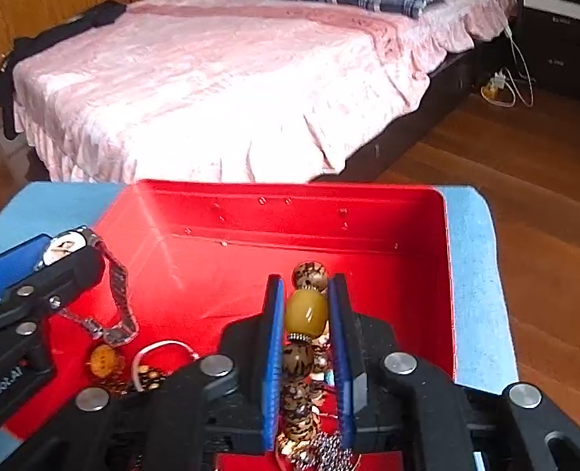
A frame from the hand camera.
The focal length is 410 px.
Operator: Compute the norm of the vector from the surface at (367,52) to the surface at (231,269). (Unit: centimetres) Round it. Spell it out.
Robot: eighty-two centimetres
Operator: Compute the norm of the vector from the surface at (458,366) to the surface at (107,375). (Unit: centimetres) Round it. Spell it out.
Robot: twenty-three centimetres
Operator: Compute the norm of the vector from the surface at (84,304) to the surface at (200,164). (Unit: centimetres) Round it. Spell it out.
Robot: forty-nine centimetres
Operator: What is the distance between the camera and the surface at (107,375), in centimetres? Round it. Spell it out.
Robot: twenty-five centimetres
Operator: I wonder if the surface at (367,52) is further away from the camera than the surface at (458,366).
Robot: yes
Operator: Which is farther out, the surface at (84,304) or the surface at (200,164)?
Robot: the surface at (200,164)
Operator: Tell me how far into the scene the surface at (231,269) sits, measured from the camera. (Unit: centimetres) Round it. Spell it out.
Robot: thirty-three centimetres
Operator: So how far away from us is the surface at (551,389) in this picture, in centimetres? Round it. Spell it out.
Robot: sixty-five centimetres
